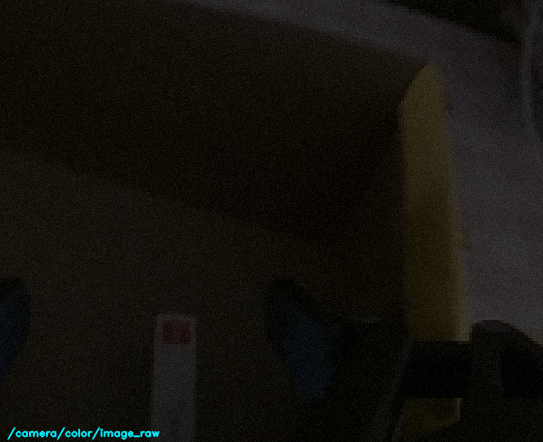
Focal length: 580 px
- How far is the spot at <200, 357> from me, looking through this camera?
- around 24.9 centimetres
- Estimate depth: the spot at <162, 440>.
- around 19.2 centimetres
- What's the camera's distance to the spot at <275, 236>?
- around 30.1 centimetres
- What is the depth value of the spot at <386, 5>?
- around 52.0 centimetres
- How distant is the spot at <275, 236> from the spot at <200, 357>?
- around 7.9 centimetres
